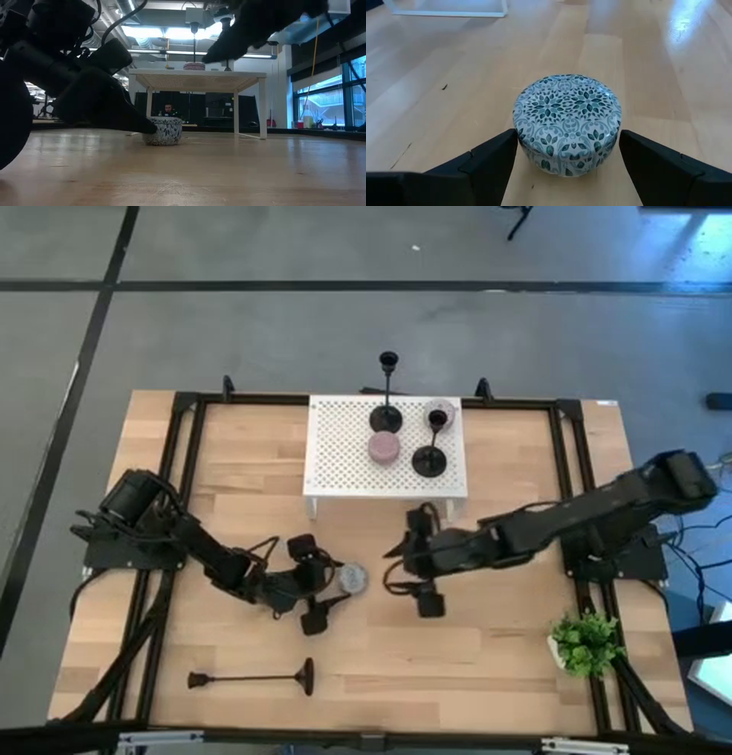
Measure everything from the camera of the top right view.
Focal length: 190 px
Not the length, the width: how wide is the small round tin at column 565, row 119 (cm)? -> 5.5 centimeters.
